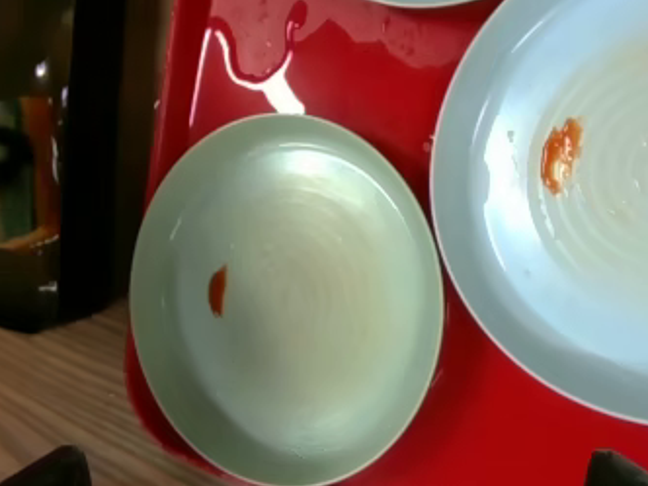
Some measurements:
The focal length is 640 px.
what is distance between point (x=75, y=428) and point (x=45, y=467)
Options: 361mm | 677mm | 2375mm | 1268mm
361mm

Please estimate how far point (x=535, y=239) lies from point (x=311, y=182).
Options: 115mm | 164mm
115mm

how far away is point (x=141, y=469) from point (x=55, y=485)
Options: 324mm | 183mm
324mm

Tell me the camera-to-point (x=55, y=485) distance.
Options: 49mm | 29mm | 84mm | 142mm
84mm

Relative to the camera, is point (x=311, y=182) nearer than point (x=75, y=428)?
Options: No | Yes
Yes

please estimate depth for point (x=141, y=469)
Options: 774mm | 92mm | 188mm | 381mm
381mm

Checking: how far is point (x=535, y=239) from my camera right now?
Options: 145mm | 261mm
261mm

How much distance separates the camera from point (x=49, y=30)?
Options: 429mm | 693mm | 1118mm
429mm

